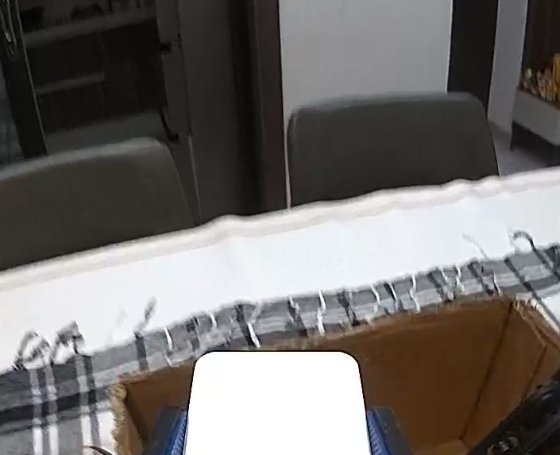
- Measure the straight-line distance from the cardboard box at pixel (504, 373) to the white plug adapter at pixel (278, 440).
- Going straight from the cardboard box at pixel (504, 373) to the white plug adapter at pixel (278, 440) covers 23 cm.
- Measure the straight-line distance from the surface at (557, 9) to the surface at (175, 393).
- Going straight from the surface at (557, 9) to the surface at (175, 393) covers 304 cm.
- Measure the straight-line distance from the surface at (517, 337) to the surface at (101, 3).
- Going straight from the surface at (517, 337) to the surface at (101, 3) covers 346 cm.
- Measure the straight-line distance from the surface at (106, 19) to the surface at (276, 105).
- Going straight from the surface at (106, 19) to the surface at (276, 105) covers 206 cm.
